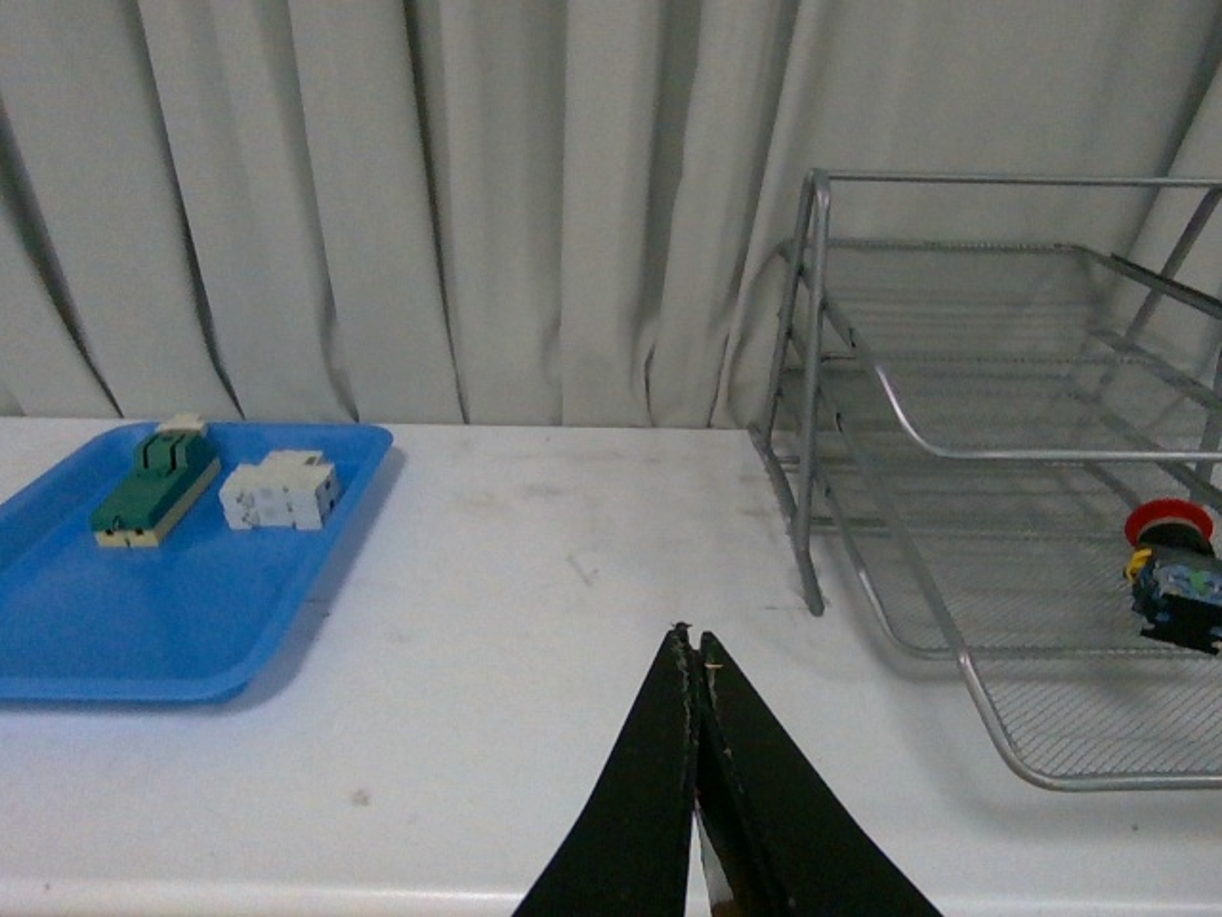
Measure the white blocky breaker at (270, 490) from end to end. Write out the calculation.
Actual span ≈ 8.7 cm
Edges: (220, 490), (340, 490)
Span in the image = 340 - 220 = 120 px
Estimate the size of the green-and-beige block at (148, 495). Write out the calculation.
Actual span ≈ 12.3 cm
Edges: (106, 547), (203, 430)
Span in the image = sqrt((203 - 106)^2 + (547 - 430)^2) = 152 px
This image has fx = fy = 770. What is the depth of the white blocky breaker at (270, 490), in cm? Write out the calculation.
Distance from the camera = focal length * actual span / span in the image = 770 * 8.7 / 120 = 55.8 cm
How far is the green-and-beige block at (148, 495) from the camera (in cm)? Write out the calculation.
Distance from the camera = focal length * actual span / span in the image = 770 * 12.3 / 152 = 62.3 cm
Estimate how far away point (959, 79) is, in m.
0.57
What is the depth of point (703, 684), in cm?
8.5
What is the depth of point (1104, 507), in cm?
63.1
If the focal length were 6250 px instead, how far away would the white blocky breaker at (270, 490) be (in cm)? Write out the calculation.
Distance from the camera = focal length * actual span / span in the image = 6250 * 8.7 / 120 = 453.1 cm
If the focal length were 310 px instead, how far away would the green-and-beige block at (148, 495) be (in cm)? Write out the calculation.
Distance from the camera = focal length * actual span / span in the image = 310 * 12.3 / 152 = 25.1 cm
